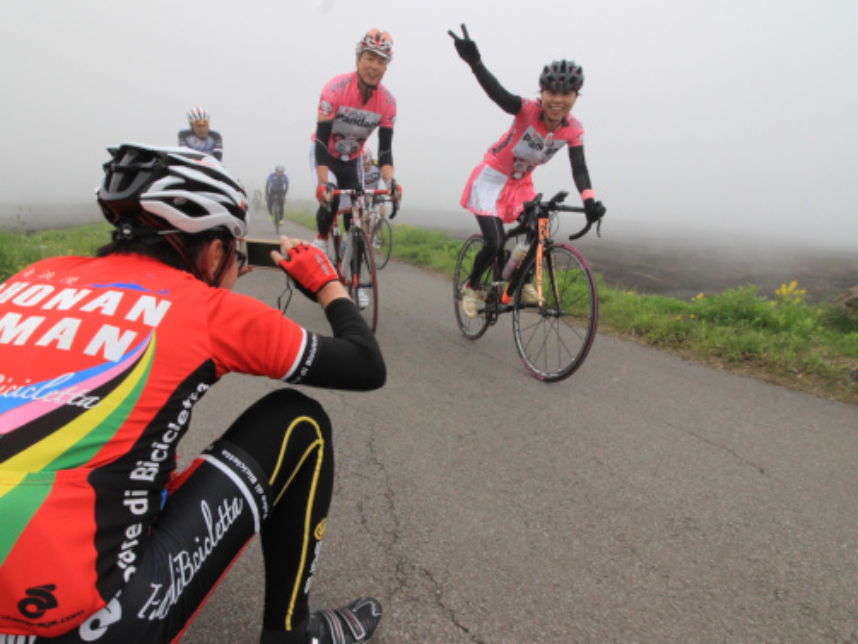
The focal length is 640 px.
viewer distance to the black and white helmet at (171,190): 1.11 metres.
greater camera distance (the spot at (175,320), the spot at (50,574)): The spot at (175,320).
the spot at (264,335) depth (from camera): 1.02 metres.
